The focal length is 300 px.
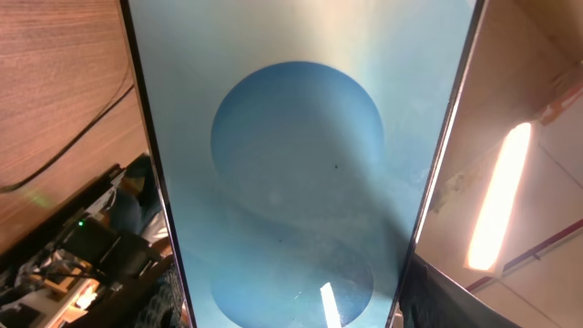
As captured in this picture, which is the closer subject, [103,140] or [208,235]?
[208,235]

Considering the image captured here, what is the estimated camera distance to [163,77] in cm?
6.5

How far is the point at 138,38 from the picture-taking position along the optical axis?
0.06m

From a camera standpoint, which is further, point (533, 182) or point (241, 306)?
point (533, 182)

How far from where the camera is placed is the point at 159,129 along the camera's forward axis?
0.07 meters

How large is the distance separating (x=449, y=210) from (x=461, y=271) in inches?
23.87

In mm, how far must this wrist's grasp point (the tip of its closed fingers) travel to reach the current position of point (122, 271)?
487

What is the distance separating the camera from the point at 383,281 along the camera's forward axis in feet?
0.29

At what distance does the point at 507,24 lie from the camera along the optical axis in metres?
0.73

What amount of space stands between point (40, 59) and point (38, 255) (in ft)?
1.12

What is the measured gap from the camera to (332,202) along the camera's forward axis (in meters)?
0.08

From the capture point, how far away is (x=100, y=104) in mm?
350

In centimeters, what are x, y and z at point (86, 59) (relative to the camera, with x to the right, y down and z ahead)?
(-18.9, -9.6, 26.8)

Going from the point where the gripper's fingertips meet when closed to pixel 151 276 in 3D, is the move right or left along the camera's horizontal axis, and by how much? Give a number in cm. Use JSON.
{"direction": "left", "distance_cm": 3.5}

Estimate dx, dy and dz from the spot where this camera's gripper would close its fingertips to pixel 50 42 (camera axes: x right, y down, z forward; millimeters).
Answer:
(-178, -125, 121)

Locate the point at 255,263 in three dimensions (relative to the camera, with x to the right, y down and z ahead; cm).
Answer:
(-1.1, 3.0, 9.0)

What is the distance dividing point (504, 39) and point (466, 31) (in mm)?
905

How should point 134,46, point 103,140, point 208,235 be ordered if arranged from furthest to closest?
point 103,140 → point 208,235 → point 134,46

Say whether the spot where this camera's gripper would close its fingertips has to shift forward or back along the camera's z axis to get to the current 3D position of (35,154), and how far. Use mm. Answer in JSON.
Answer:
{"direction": "forward", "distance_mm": 203}

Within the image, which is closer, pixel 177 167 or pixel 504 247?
pixel 177 167

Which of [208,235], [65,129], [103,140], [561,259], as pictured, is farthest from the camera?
[561,259]

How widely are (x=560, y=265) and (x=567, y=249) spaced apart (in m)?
0.17

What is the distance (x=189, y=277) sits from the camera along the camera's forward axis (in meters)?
0.09

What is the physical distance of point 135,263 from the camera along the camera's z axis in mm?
485

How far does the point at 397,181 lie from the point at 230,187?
0.142 ft

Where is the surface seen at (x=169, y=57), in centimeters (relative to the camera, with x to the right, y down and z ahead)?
(-2.6, -2.3, 6.4)

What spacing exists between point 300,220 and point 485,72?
3.017ft
